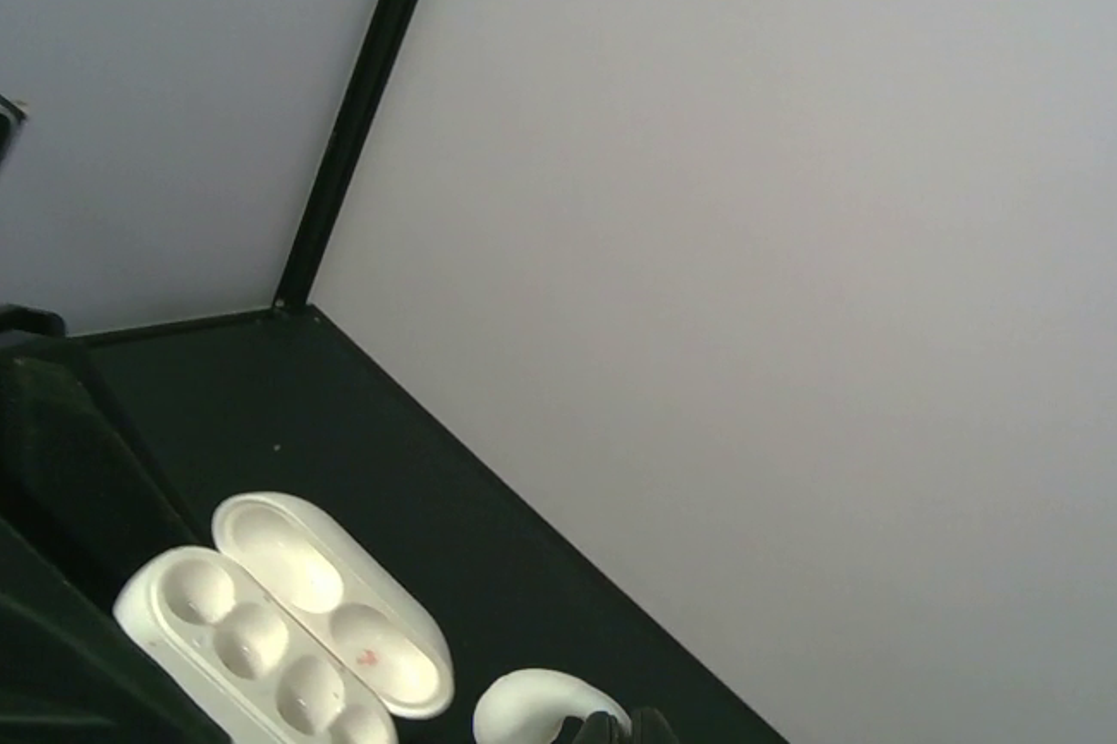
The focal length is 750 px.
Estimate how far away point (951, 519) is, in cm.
63.4
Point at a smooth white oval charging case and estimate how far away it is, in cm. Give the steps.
Pixel: (275, 533)
Edges: (235, 495), (451, 700)
Apparent size = √((451 - 235)² + (700 - 495)²) = 298 px
Real size ≈ 6.5 cm
Distance = focal length × real size / apparent size = 750 × 6.5 / 298 = 16.4 cm
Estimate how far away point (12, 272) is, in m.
0.681
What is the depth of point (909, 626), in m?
0.664
